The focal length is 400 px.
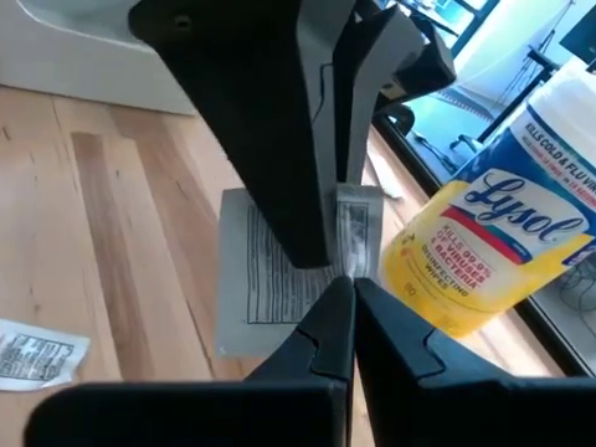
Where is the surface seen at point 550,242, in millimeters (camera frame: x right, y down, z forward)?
(164, 13, 251)

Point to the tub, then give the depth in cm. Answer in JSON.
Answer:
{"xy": [537, 212], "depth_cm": 24.6}

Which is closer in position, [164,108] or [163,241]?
[163,241]

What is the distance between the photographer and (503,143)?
265 mm

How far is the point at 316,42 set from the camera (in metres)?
0.097

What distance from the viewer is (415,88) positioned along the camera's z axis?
18.3 cm

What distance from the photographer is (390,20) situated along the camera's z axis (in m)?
0.114

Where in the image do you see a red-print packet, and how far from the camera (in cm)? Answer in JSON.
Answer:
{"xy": [0, 348], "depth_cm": 18.5}

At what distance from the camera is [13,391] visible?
17.7cm

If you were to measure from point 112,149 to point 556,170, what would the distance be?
0.302 meters

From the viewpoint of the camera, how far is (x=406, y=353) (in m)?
0.064

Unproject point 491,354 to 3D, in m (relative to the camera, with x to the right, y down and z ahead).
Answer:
(0.179, 0.121, 0.361)

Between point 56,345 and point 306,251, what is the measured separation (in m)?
0.157

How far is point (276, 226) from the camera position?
0.350 ft

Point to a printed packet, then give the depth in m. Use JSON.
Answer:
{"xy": [268, 292], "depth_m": 0.114}

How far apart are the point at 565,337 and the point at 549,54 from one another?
3831 mm

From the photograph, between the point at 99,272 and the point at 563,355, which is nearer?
the point at 99,272

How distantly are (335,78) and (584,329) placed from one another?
10.606ft

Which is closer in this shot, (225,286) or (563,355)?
(225,286)

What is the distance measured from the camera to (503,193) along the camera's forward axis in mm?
257
